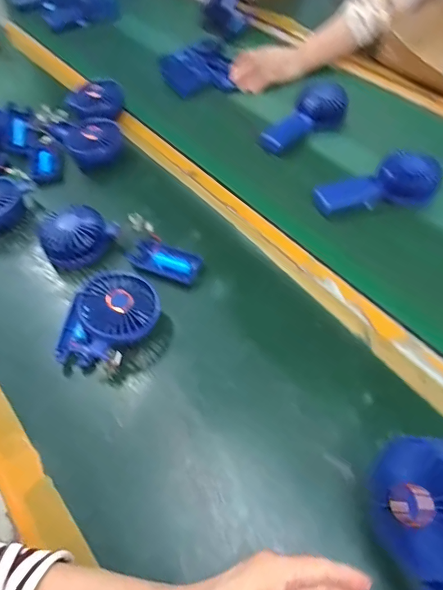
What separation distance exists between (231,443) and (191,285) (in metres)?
0.203

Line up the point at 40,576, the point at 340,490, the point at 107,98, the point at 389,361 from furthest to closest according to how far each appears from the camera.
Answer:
the point at 107,98, the point at 389,361, the point at 340,490, the point at 40,576

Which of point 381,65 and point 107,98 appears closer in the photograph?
point 107,98

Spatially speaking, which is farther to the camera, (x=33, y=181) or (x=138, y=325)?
(x=33, y=181)

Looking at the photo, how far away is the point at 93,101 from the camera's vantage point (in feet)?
2.491

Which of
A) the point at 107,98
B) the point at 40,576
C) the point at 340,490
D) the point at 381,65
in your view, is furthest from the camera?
the point at 381,65

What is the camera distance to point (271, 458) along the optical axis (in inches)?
16.84

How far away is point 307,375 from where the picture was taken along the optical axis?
0.476m

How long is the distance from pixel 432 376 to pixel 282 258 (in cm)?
22.3

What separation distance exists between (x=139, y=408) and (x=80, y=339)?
4.14 inches

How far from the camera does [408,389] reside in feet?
1.471

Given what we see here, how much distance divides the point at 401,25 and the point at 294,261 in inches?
29.48

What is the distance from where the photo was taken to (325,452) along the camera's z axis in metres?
0.425

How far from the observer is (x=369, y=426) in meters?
0.435

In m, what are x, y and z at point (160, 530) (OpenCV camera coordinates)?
(-0.056, 0.215, 0.394)

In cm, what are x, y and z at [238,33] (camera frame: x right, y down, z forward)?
(3.9, -61.9, 102.1)

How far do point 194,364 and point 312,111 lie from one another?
0.502 meters

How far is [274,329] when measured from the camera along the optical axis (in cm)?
50.9

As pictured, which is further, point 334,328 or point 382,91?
point 382,91

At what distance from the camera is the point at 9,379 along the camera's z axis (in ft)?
1.695

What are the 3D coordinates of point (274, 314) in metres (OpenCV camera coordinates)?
(0.064, 0.024, 0.517)

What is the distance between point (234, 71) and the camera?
0.837m

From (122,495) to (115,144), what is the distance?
50.7 centimetres
